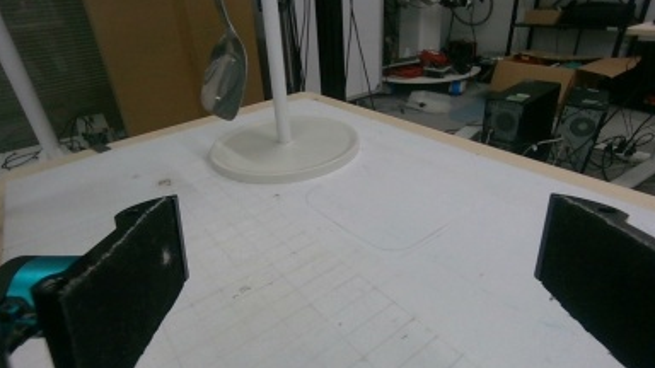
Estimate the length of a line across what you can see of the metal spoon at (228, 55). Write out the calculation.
True size ≈ 3.2 cm
Edges: (212, 54), (246, 57)
Size in pixels = √((246 - 212)² + (57 - 54)²) = 34 px
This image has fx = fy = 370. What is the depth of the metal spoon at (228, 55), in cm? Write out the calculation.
Distance = focal length × true size / size in pixels = 370 × 3.2 / 34 = 34.8 cm
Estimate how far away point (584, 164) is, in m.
1.50
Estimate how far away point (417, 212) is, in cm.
37.3
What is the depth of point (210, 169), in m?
0.49
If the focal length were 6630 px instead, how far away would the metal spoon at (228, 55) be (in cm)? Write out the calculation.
Distance = focal length × true size / size in pixels = 6630 × 3.2 / 34 = 624.0 cm
